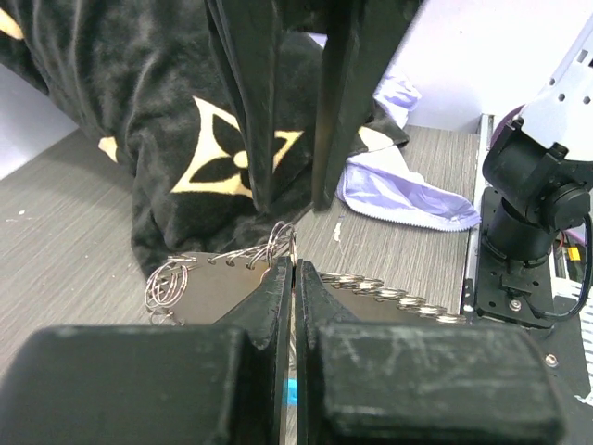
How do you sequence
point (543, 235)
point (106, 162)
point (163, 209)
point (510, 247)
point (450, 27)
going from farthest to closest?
1. point (106, 162)
2. point (450, 27)
3. point (163, 209)
4. point (510, 247)
5. point (543, 235)

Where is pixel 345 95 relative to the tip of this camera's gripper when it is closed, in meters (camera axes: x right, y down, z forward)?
(0.018, -0.058, -0.034)

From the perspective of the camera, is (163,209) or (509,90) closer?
(163,209)

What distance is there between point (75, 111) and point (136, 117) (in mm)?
132

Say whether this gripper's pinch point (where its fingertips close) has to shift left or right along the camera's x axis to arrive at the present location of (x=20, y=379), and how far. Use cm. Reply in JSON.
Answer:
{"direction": "left", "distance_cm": 2.2}

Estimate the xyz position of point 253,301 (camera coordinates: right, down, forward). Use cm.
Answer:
(-1.1, 2.0, 9.6)

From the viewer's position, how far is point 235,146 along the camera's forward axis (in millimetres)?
402

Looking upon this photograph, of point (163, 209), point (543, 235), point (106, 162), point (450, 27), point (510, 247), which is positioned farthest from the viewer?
point (106, 162)

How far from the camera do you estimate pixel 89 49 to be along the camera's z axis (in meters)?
0.41

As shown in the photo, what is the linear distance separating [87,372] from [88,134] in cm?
53.9

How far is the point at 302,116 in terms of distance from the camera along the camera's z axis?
44.2cm

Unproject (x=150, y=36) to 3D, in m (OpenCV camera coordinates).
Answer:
(-0.158, -0.203, 0.390)

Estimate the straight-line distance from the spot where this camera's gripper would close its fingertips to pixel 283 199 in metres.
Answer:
0.33

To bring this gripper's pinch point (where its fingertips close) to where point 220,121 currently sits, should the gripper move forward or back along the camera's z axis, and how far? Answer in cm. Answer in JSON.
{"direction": "forward", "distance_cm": 24.4}

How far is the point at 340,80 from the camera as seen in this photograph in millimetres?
116

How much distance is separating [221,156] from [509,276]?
0.33 m

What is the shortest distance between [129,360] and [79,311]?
1.430 ft

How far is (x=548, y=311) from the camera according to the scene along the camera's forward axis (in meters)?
0.35

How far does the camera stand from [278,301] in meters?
0.10

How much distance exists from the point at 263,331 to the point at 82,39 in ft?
1.52

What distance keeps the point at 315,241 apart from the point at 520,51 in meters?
0.44

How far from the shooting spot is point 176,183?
0.40 metres

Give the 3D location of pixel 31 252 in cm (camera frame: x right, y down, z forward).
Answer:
(-34.2, 3.7, 46.5)

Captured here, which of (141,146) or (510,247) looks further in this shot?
(141,146)

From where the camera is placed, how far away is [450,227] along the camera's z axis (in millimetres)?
442

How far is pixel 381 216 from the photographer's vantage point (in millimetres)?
457

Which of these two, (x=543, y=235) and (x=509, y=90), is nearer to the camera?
(x=543, y=235)
